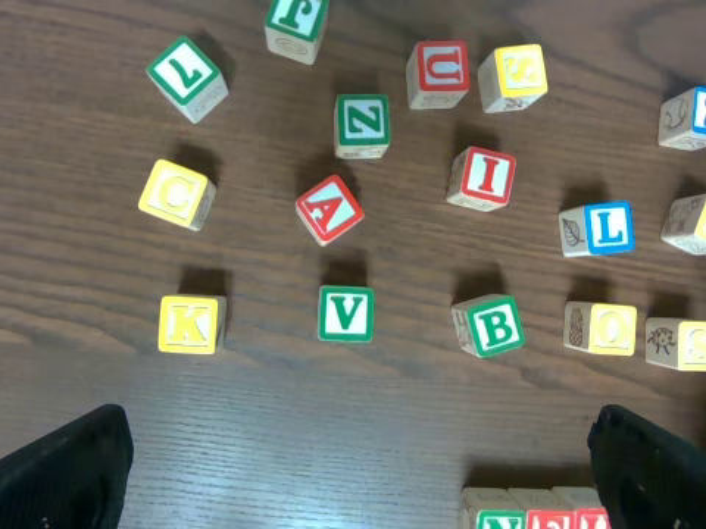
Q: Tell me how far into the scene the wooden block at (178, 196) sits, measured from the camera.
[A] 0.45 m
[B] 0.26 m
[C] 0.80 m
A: [B]
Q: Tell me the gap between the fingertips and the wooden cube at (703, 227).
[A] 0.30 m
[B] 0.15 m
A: [A]
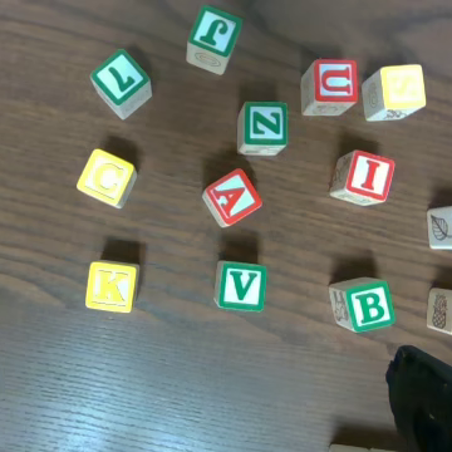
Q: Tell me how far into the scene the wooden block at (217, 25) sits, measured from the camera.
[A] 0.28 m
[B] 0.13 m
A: [A]
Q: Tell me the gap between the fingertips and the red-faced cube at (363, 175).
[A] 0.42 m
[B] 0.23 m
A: [B]
